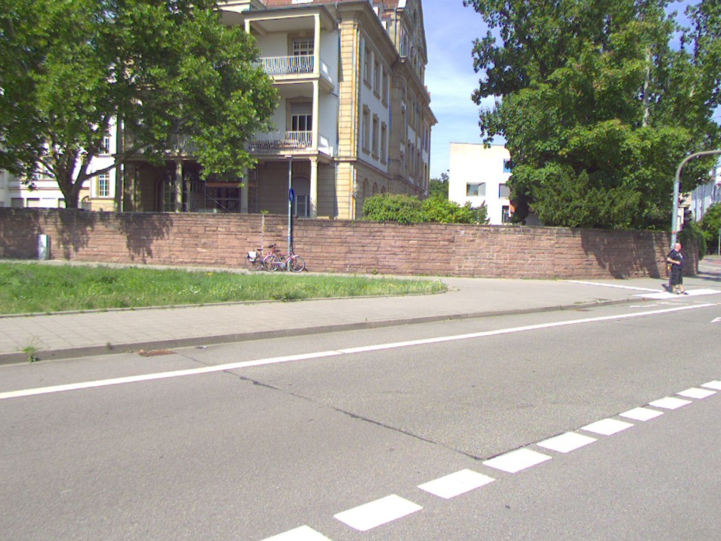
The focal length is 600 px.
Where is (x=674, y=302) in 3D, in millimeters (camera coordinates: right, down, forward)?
(9465, 918, 18495)

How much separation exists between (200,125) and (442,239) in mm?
11370

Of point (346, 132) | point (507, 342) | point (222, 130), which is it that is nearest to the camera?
point (507, 342)

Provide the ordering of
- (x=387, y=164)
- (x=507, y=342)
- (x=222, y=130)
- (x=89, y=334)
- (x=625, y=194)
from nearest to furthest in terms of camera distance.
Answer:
(x=89, y=334) < (x=507, y=342) < (x=222, y=130) < (x=625, y=194) < (x=387, y=164)

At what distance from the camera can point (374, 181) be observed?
42481 mm

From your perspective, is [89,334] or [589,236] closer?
[89,334]

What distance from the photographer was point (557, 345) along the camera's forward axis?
9.73 metres

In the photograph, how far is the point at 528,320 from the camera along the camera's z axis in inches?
518

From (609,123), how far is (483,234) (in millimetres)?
6643

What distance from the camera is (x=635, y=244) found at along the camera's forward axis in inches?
1170

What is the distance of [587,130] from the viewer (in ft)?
87.7

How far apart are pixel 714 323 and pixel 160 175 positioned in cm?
3536

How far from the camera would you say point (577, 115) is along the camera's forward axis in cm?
2979

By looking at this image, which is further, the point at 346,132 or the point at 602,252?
the point at 346,132

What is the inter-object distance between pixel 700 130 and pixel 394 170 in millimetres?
23440

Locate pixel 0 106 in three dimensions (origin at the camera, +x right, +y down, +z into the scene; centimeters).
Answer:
(-1568, -689, 2542)

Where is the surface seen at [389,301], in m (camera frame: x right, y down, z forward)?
(0.69, 0.71, 14.79)

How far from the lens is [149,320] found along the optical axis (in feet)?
33.8

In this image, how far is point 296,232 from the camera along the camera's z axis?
2512 cm

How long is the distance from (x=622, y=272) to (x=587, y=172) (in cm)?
573

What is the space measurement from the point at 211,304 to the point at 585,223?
20.5 m

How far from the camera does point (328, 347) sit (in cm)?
924

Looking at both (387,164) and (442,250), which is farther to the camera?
(387,164)
